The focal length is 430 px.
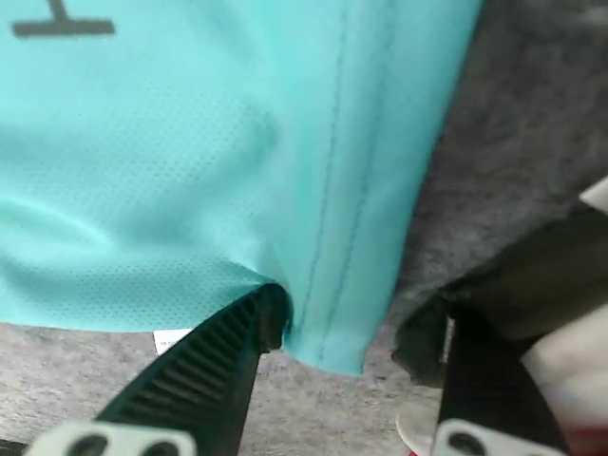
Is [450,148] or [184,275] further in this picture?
[184,275]

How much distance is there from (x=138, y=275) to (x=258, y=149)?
0.183 feet

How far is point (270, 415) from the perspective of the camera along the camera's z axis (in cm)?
17.9

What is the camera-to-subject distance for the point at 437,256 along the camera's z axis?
10.5 cm

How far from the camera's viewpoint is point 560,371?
8.7 cm

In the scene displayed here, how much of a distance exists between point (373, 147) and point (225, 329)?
0.057 meters

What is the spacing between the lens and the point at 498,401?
0.081 m

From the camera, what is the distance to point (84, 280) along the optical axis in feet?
0.408

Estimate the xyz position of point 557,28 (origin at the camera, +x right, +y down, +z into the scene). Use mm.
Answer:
(39, -32, 69)

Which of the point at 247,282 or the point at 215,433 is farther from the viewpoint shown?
the point at 247,282

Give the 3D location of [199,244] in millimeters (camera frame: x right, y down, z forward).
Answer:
(-30, 4, 115)

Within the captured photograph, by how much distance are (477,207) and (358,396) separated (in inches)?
3.74

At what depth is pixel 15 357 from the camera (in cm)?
17.3

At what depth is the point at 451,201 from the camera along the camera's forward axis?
0.093 m

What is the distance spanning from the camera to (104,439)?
0.073 m

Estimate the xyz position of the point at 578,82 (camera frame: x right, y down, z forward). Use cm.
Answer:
(4.6, -2.5, 7.4)

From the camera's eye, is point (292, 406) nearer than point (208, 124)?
No

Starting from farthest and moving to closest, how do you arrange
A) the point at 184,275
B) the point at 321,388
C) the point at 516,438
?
the point at 321,388, the point at 184,275, the point at 516,438

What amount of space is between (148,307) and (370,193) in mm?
76

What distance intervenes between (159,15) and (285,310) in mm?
80

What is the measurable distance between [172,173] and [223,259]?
0.029 m

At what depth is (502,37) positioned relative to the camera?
0.232ft

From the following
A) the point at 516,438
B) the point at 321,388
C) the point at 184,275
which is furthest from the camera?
the point at 321,388
